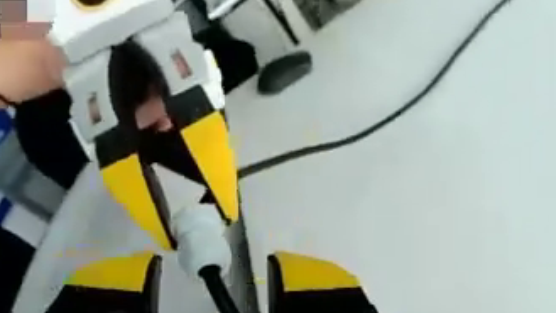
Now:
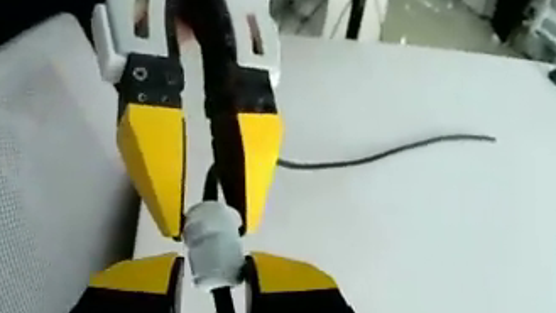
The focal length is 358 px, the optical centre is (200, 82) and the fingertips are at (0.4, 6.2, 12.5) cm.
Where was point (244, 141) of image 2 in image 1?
[191, 150]
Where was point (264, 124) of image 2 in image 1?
[204, 126]
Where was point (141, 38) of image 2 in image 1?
[98, 123]
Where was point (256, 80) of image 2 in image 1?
[189, 98]
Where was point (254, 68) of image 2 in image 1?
[185, 90]
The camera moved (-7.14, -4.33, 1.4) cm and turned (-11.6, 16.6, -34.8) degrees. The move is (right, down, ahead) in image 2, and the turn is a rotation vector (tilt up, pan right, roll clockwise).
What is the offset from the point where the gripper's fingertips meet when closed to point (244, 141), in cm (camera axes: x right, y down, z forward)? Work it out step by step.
Same point in image 1: (191, 150)
Lens distortion: small
Without the rotation = (191, 150) rotated by (11.6, -16.6, 34.8) degrees = (73, 33)
Parallax in x = 73 - 244 = -171 px
Pixels from centre = 73 - 200 = -127 px
Depth = (focal length × move right - pixels from centre × move ahead) / parallax = (358 × (-7.14) - (-127) × 1.4) / (-171) = (-2556.12 - (-177.8)) / (-171) = -2378.32 / (-171) = 13.9 cm
Right of the camera = (x - centre x) × depth / focal length = (244 - 200) × 13.9 / 358 = 1.7 cm
Down from the camera = (y - centre y) × depth / focal length = (141 - 82) × 13.9 / 358 = 2.3 cm
From the fingertips = (right, down, depth) - fingertips = (1.7, 2.3, 13.9) - (0.4, 6.2, 12.5) = (1.3, -3.9, 1.4) cm
Between the fingers? no
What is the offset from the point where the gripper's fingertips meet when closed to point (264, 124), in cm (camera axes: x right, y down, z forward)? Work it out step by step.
Same point in image 1: (204, 126)
Lens distortion: small
Without the rotation = (204, 126) rotated by (11.6, -16.6, 34.8) degrees = (99, 20)
Parallax in x = 99 - 264 = -165 px
Pixels from centre = 99 - 200 = -101 px
Depth = (focal length × move right - pixels from centre × move ahead) / parallax = (358 × (-7.14) - (-101) × 1.4) / (-165) = (-2556.12 - (-141.4)) / (-165) = -2414.72 / (-165) = 14.6 cm
Right of the camera = (x - centre x) × depth / focal length = (264 - 200) × 14.6 / 358 = 2.6 cm
Down from the camera = (y - centre y) × depth / focal length = (124 - 82) × 14.6 / 358 = 1.7 cm
From the fingertips = (right, down, depth) - fingertips = (2.6, 1.7, 14.6) - (0.4, 6.2, 12.5) = (2.2, -4.5, 2.1) cm
Between the fingers? no
